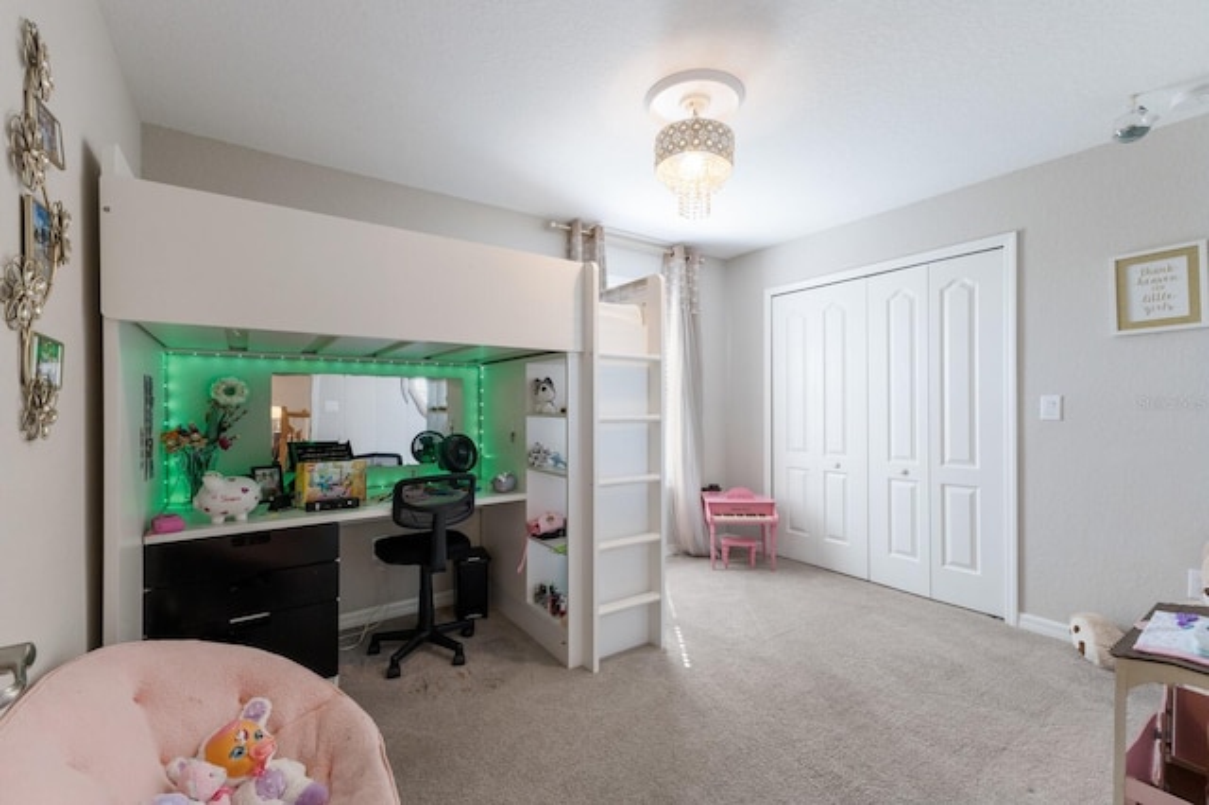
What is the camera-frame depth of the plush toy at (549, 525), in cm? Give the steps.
Edge pixels: (527, 526), (566, 521)
Real size across the line of sight ≈ 20.2 cm
Size in pixels = √((566 - 527)² + (526 - 521)²) = 39 px
Focal length ≈ 520 px
Distance from the camera = focal length × real size / size in pixels = 520 × 20.2 / 39 = 269.3 cm
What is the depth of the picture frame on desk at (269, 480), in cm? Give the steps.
Edge pixels: (269, 464), (269, 501)
Real size across the line of sight ≈ 18.3 cm
Size in pixels = 501 - 464 = 37 px
Distance from the camera = focal length × real size / size in pixels = 520 × 18.3 / 37 = 257.2 cm
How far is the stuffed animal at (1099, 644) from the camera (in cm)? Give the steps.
Edge pixels: (1069, 621), (1122, 636)
Real size across the line of sight ≈ 26.2 cm
Size in pixels = √((1122 - 1069)² + (636 - 621)²) = 55 px
Distance from the camera = focal length × real size / size in pixels = 520 × 26.2 / 55 = 247.7 cm
